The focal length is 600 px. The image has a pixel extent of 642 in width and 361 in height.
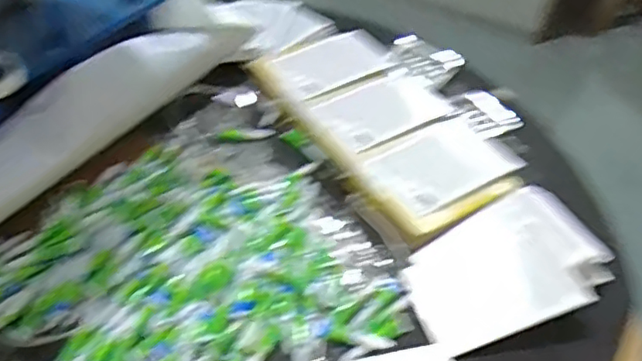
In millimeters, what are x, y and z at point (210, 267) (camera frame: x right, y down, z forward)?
(-125, 98, 681)

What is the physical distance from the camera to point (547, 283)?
0.661 m

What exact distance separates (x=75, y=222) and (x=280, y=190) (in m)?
0.251

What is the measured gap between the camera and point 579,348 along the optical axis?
2.178ft

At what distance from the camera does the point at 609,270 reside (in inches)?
27.16

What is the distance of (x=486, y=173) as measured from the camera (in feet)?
2.693

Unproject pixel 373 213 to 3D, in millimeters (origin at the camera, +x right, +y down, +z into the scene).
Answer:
(66, 41, 756)

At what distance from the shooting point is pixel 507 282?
67.3 cm

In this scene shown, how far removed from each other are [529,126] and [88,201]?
2.023ft

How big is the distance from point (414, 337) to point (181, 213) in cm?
30.8

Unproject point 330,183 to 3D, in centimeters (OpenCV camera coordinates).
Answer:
(1.3, 0.5, 80.3)

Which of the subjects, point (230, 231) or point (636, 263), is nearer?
point (230, 231)

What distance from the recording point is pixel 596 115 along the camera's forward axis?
2.353 meters

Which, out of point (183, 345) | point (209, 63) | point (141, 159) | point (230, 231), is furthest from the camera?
point (209, 63)

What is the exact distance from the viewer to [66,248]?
686mm

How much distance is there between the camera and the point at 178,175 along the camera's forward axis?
2.550 ft

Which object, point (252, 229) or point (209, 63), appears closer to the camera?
point (252, 229)

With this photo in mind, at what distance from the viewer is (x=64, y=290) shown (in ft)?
2.164

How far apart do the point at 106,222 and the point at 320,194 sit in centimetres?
26.7

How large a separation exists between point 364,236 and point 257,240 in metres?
0.133

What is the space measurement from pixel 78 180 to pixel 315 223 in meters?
0.314

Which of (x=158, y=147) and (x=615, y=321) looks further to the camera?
(x=158, y=147)

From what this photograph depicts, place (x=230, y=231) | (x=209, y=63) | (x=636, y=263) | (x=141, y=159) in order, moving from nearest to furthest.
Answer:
(x=230, y=231)
(x=141, y=159)
(x=209, y=63)
(x=636, y=263)
